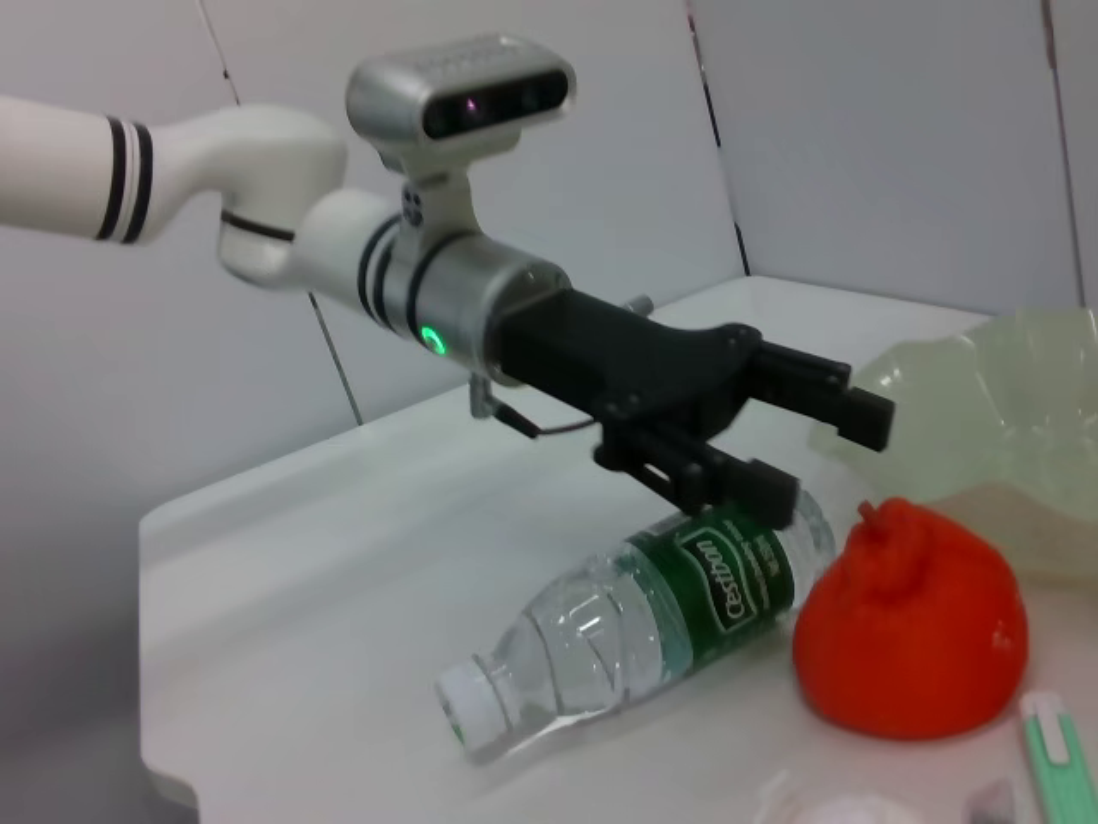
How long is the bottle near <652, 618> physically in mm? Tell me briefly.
I make the bottle near <652, 618> about 180 mm.
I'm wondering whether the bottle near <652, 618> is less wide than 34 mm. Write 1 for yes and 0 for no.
0
